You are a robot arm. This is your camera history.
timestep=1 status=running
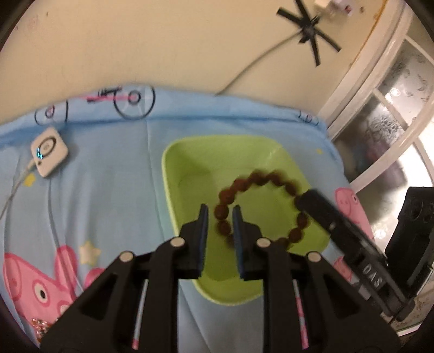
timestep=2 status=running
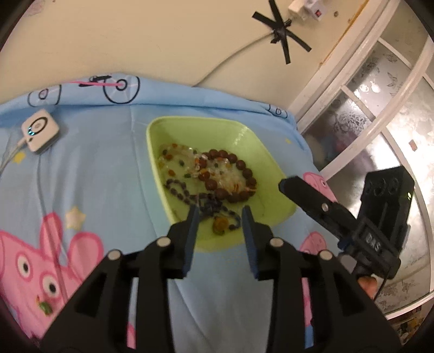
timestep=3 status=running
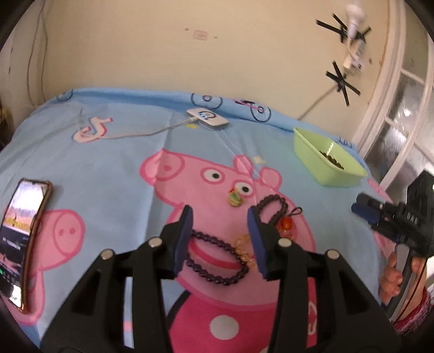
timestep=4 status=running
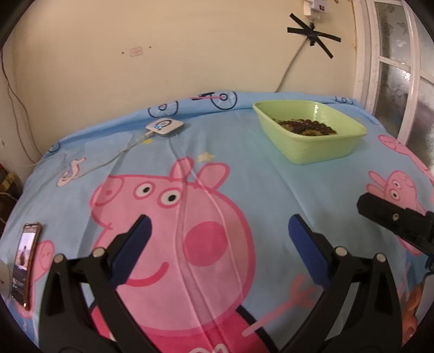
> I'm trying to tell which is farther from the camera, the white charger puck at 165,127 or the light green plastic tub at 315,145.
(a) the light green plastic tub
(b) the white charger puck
b
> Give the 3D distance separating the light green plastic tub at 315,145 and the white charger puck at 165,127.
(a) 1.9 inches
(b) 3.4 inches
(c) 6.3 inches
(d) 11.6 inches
d
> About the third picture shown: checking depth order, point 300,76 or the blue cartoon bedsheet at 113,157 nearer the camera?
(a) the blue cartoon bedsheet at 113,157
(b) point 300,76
a
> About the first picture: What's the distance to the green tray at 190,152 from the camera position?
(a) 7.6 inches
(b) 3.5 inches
a
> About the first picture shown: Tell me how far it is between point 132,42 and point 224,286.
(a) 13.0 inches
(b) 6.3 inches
a
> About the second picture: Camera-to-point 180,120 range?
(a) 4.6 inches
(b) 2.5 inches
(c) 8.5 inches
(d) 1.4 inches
c
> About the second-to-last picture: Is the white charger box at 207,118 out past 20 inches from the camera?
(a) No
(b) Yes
a
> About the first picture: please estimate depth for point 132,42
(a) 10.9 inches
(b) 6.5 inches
b
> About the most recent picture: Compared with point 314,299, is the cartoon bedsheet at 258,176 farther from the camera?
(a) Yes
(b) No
a
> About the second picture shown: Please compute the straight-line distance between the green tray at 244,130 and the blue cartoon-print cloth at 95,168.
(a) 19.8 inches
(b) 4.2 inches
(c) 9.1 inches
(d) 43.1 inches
c
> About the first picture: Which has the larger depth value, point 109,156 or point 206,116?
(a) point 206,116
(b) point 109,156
a
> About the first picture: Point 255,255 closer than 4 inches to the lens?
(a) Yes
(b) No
a
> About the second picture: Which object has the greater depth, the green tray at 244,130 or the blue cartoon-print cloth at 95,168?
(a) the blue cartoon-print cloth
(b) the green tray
b
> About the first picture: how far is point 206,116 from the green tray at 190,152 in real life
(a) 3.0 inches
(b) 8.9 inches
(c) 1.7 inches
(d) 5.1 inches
d
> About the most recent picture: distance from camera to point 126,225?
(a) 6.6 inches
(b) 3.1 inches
a
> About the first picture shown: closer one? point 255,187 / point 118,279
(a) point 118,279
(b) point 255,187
a
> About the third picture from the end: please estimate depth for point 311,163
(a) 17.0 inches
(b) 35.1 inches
a
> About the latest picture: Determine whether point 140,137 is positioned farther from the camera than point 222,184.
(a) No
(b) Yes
b
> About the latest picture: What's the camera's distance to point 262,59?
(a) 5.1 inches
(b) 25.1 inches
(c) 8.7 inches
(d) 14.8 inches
d
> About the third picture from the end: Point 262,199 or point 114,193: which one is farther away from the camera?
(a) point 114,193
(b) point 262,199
b
